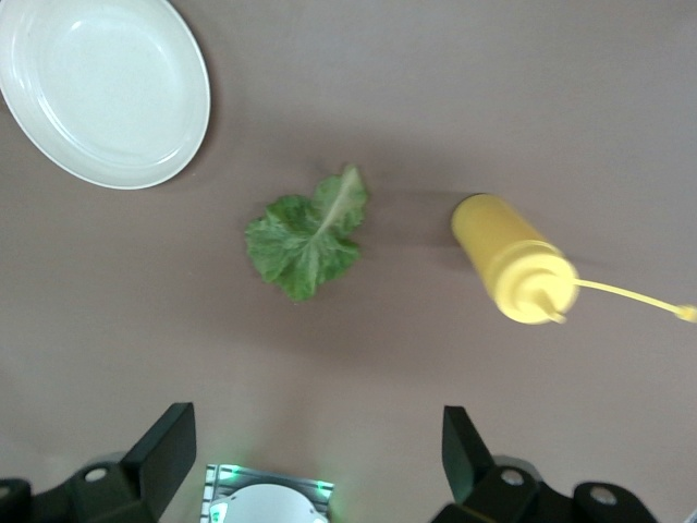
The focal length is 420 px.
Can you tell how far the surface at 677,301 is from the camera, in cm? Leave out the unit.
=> 51.7
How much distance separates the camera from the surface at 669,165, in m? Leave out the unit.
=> 0.447
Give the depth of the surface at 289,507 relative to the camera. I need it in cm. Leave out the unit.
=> 63.3
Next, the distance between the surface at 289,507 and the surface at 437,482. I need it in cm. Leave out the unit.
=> 23.1
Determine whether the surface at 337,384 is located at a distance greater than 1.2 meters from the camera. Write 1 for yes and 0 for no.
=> 0
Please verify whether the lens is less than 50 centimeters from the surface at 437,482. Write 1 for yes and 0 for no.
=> 0
